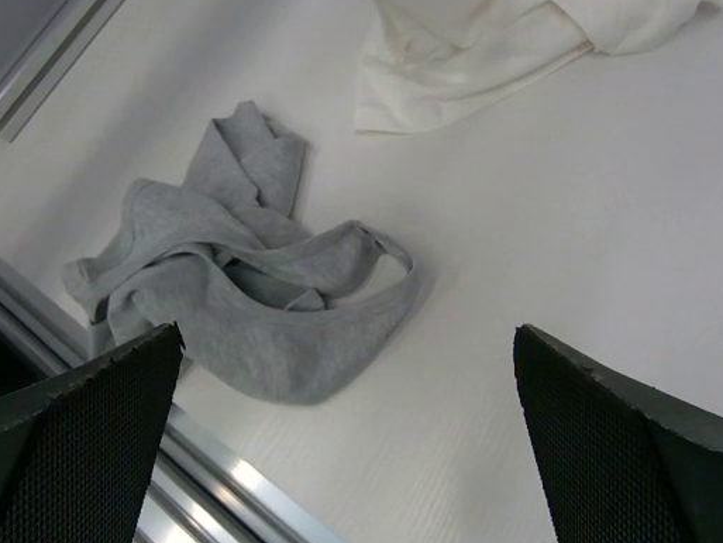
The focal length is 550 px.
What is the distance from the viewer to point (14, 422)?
82 millimetres

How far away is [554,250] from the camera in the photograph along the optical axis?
1.200 feet

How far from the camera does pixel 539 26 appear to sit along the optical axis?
39.8cm

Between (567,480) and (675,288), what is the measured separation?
26.6 centimetres

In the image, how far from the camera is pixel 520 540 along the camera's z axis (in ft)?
1.027

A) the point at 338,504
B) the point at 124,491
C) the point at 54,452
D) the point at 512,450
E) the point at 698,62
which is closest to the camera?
the point at 54,452

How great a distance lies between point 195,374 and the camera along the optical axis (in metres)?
0.421

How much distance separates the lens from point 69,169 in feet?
1.827

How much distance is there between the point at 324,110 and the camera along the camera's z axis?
1.553ft

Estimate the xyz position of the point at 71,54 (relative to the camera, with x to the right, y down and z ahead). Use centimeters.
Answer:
(-33.2, -24.8, 61.7)

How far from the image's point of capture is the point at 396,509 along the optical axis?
0.341 m

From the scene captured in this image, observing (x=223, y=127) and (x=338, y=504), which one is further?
(x=223, y=127)

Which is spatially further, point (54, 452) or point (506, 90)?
point (506, 90)

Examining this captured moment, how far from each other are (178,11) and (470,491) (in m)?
0.560

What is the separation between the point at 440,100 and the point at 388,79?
5.1 cm

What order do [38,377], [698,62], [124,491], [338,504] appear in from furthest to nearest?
[38,377] → [698,62] → [338,504] → [124,491]

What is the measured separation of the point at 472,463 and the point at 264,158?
27.4cm

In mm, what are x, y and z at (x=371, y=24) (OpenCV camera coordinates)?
(9, -223, 492)

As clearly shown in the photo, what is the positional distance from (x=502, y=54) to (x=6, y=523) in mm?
419

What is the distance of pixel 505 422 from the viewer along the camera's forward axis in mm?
338

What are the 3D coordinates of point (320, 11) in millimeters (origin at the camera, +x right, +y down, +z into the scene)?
(-39, -249, 521)

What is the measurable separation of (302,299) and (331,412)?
7.9 cm

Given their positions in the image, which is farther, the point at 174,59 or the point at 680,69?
the point at 174,59
